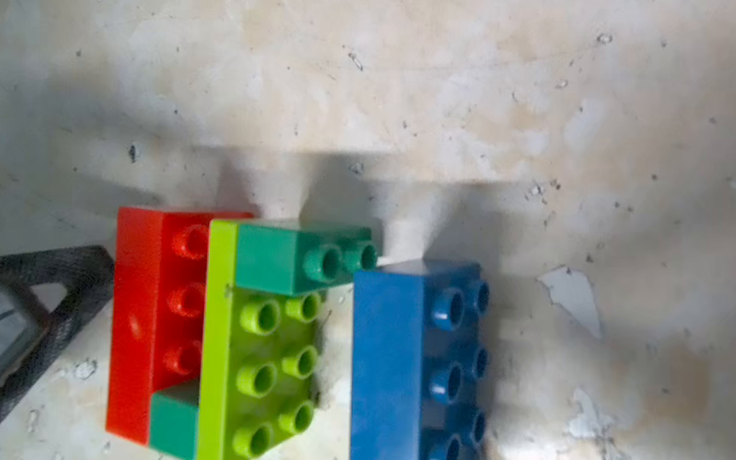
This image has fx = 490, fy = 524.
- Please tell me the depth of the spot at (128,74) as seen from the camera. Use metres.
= 0.218
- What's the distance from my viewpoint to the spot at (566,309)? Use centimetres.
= 12.1
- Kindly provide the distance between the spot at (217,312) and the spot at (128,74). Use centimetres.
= 11.7
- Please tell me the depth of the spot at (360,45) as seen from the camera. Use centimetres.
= 15.6
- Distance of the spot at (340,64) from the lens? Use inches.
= 6.3
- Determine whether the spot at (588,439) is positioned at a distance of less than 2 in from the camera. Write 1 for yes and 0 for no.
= 0
